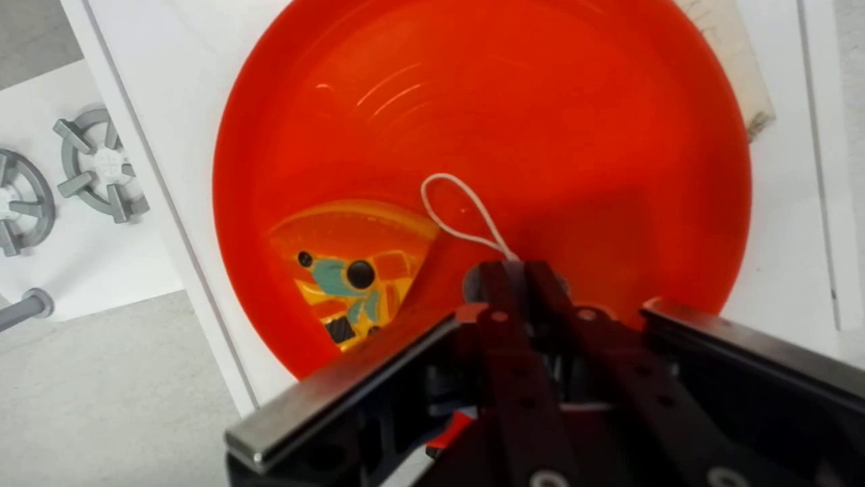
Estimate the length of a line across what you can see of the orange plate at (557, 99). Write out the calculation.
Real span ≈ 17.8 cm
Opposite edges: (214, 202), (740, 118)
Span in pixels = √((740 - 214)² + (202 - 118)²) = 533 px
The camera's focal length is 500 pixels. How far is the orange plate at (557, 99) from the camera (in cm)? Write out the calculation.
Depth = focal length × real span / span in pixels = 500 × 17.8 / 533 = 16.7 cm
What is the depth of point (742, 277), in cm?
18.0
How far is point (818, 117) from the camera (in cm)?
16.4
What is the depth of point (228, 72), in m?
0.192
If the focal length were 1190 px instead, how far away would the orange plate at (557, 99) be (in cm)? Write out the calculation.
Depth = focal length × real span / span in pixels = 1190 × 17.8 / 533 = 39.7 cm
